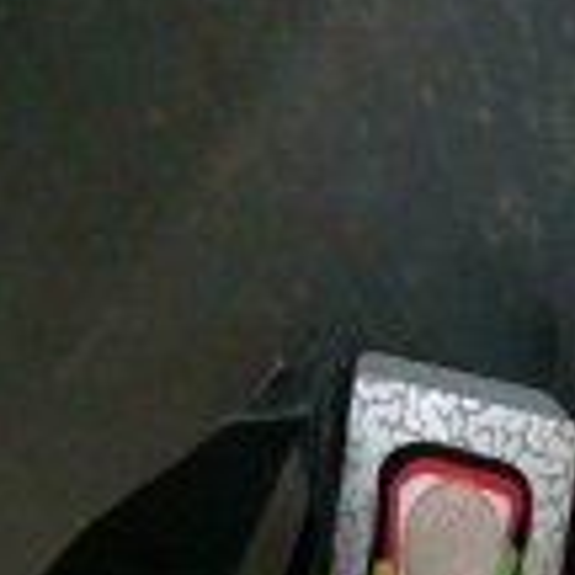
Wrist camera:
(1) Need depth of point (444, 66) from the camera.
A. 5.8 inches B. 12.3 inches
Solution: A
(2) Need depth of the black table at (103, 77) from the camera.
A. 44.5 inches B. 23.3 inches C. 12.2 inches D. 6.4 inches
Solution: D
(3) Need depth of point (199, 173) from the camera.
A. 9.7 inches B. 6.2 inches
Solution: B
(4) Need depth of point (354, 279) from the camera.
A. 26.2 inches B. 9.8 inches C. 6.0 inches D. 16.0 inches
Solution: C
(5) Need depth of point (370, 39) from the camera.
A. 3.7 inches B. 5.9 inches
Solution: B
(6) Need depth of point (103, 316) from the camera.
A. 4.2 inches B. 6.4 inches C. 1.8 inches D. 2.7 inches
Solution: B
